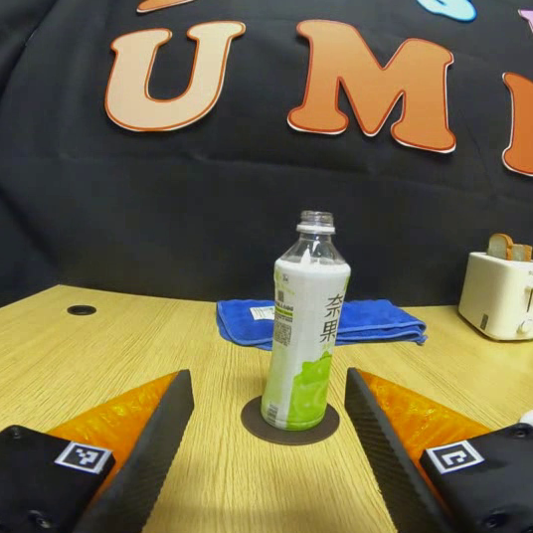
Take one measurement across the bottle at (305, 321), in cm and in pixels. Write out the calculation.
True size ≈ 4.9 cm
Opposite edges: (273, 318), (338, 324)
Size in pixels = √((338 - 273)² + (324 - 318)²) = 65 px
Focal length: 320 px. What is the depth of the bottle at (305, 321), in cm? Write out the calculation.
Distance from the camera = focal length · true size / size in pixels = 320 · 4.9 / 65 = 24.1 cm
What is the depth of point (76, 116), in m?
0.590
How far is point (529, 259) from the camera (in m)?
0.476
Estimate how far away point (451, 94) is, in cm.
58.5
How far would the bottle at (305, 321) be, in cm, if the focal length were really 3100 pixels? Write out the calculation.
Distance from the camera = focal length · true size / size in pixels = 3100 · 4.9 / 65 = 233.7 cm
